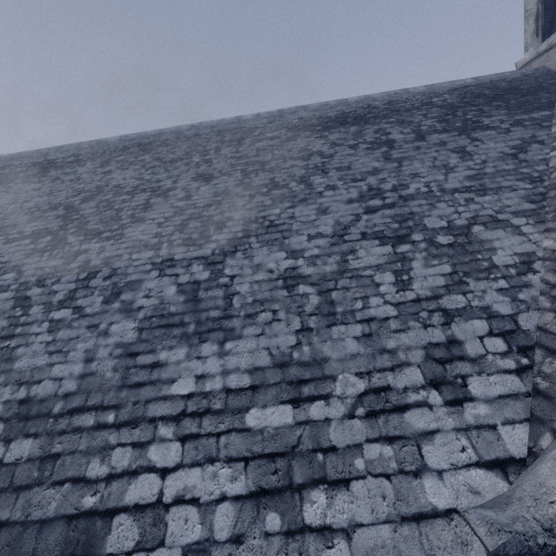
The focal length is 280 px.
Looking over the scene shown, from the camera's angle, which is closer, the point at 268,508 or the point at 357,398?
the point at 268,508

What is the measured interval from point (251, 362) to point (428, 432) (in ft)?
6.87

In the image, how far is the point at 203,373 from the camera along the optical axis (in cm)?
354

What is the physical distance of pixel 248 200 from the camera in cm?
555

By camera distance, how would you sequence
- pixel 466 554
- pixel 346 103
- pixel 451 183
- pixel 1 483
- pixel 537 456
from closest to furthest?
pixel 466 554 → pixel 537 456 → pixel 1 483 → pixel 451 183 → pixel 346 103

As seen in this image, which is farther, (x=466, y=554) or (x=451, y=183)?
(x=451, y=183)

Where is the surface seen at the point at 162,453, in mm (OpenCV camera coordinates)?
(-1267, 1937, 3061)

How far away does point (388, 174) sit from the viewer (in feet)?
18.1

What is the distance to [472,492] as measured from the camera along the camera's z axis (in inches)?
102

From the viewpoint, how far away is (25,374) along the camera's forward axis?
380 cm

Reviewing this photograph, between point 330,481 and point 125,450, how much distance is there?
7.42ft

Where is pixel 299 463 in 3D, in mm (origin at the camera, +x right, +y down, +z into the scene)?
(220, 1919, 2877)

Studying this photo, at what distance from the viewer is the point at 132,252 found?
5004 millimetres

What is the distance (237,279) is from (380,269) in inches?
86.7

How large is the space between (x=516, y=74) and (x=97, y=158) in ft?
38.3

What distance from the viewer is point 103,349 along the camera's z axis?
390 centimetres

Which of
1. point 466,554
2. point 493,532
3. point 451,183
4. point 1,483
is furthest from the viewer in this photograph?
point 451,183

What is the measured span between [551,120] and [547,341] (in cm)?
575

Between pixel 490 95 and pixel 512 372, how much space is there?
741 cm

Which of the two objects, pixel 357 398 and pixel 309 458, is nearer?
pixel 309 458

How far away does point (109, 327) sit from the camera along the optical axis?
4098 mm

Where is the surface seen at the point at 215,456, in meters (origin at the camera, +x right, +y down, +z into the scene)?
(-0.68, 1.92, 2.99)

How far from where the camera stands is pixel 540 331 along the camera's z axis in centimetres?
337
